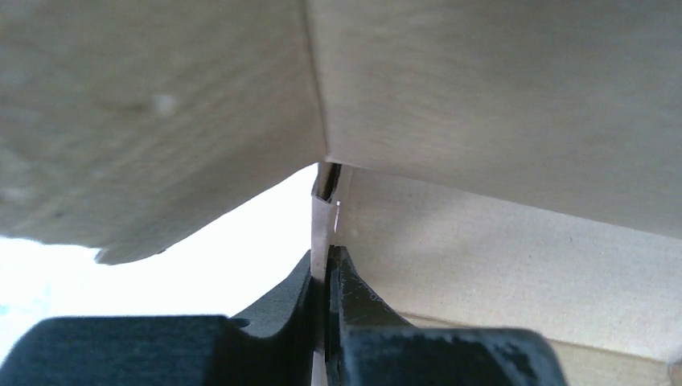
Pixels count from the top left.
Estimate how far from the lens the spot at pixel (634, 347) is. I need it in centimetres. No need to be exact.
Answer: The spot at pixel (634, 347) sits about 18 centimetres away.
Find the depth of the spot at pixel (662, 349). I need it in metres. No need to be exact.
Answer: Around 0.18 metres.
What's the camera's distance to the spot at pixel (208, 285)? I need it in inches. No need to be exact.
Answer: 8 inches, roughly.
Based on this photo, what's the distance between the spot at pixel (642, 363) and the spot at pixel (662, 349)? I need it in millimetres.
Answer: Roughly 12 millimetres in a straight line.
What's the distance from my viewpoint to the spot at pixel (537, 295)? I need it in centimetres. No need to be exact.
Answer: The spot at pixel (537, 295) sits about 18 centimetres away.
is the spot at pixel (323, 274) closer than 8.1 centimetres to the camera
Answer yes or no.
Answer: no
